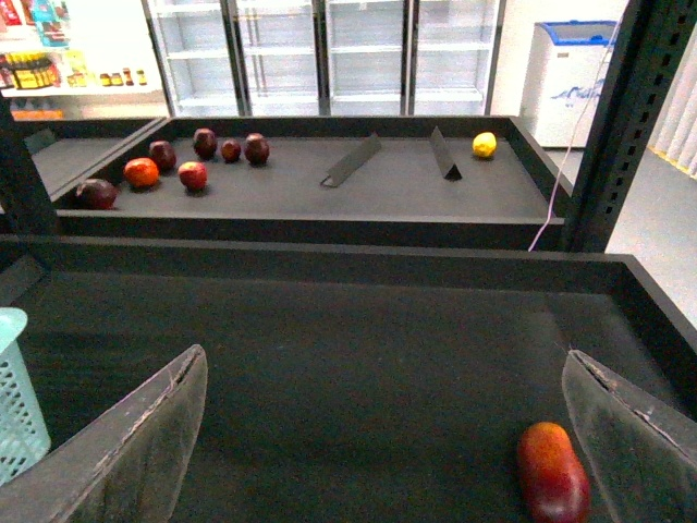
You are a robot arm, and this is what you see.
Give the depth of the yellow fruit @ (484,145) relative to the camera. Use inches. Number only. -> 51.5
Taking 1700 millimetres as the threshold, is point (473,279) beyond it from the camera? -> No
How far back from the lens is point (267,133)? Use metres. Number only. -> 1.522
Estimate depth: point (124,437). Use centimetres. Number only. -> 6.9
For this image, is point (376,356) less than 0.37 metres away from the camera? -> No
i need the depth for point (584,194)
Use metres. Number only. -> 0.747
